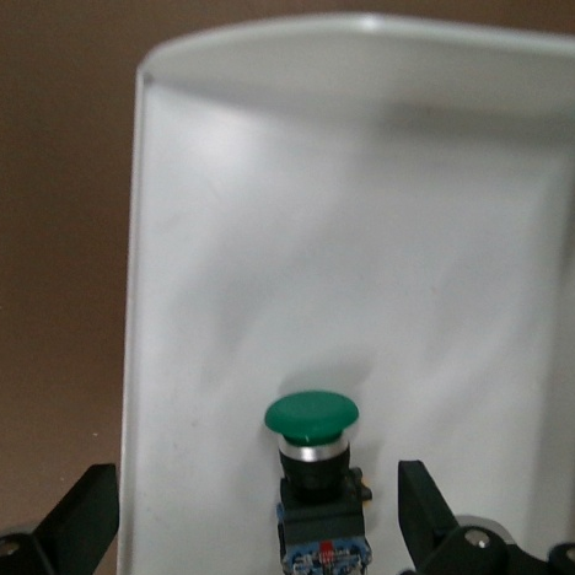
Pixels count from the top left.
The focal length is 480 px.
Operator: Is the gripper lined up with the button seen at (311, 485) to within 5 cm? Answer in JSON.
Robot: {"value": true}
